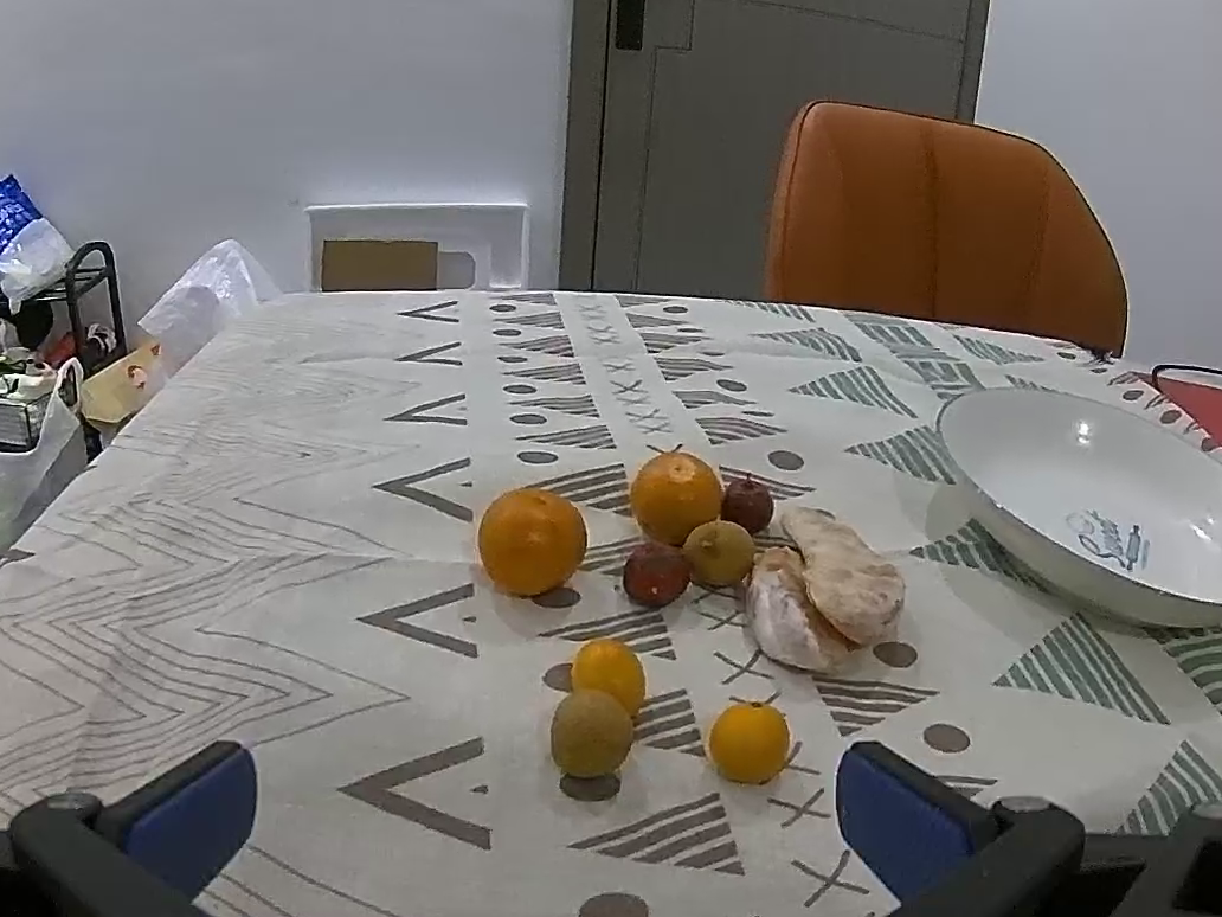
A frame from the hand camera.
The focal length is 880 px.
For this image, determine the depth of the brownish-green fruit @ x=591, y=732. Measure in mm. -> About 254 mm.
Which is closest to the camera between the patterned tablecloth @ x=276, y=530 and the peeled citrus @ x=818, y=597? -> The peeled citrus.
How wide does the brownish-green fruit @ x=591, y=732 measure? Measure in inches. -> About 1.0 in.
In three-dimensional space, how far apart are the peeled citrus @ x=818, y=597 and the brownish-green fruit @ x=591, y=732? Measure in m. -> About 0.102 m.
